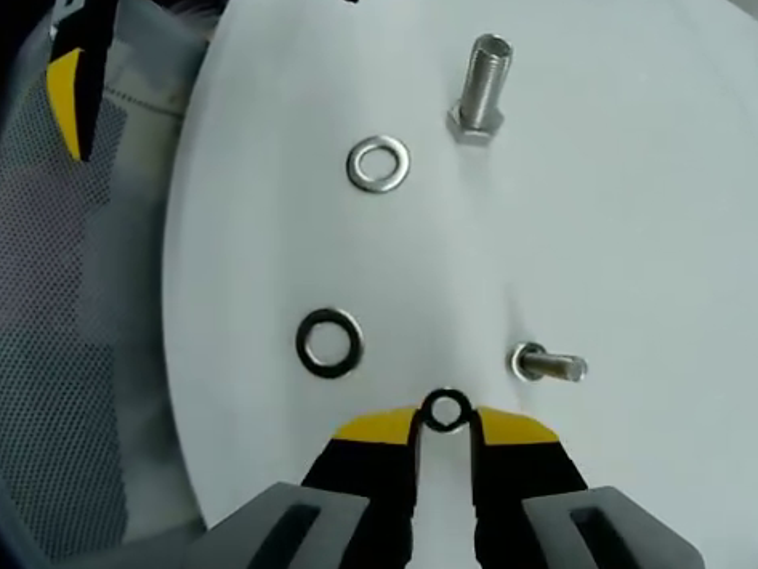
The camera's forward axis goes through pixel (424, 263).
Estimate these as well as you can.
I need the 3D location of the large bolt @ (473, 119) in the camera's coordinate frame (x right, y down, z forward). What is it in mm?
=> (23, -78, 173)
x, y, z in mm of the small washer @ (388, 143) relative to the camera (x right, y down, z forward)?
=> (-24, -68, 185)
